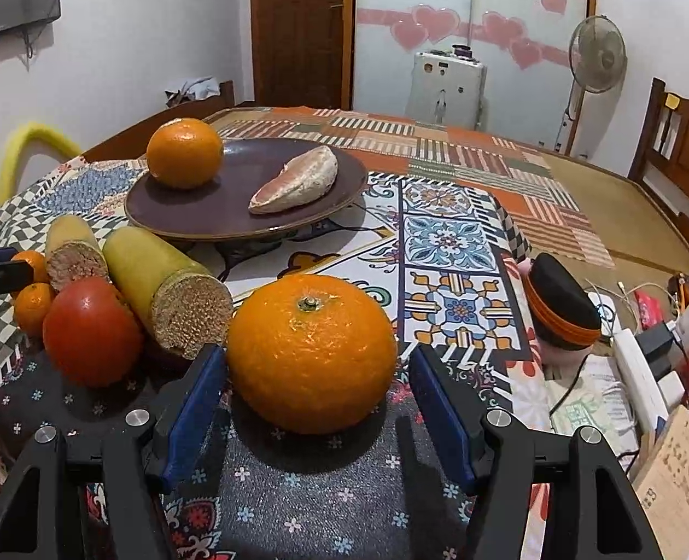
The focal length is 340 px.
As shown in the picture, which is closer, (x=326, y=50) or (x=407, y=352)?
(x=407, y=352)

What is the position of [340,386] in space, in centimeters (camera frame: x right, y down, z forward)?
(-0.1, 3.2, 9.9)

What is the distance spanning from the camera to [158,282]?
0.366 ft

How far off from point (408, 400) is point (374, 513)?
0.053 metres

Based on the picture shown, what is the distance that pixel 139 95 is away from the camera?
4.500 feet

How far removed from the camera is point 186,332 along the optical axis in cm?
11.5

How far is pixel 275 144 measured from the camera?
32.0cm

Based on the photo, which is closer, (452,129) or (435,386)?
(435,386)

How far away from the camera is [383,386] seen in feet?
0.359

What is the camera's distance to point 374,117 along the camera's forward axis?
118.1cm

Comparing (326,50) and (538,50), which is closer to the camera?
(538,50)

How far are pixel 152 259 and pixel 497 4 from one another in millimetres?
2222

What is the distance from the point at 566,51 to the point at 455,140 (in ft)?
4.553

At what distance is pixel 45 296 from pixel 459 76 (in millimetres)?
1781

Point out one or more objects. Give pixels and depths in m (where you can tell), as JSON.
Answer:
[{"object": "red tomato", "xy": [93, 331], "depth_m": 0.104}, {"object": "large orange", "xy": [312, 351], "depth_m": 0.100}, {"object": "fan", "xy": [596, 51]}, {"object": "peeled citrus segment", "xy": [296, 182], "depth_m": 0.230}, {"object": "dark plate", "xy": [216, 212], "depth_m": 0.235}, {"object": "power strip", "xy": [640, 387]}]

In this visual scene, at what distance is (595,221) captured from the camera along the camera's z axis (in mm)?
710

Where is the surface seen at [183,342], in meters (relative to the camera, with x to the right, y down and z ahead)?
(-0.059, 0.024, 0.114)

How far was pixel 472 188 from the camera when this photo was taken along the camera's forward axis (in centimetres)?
31.0
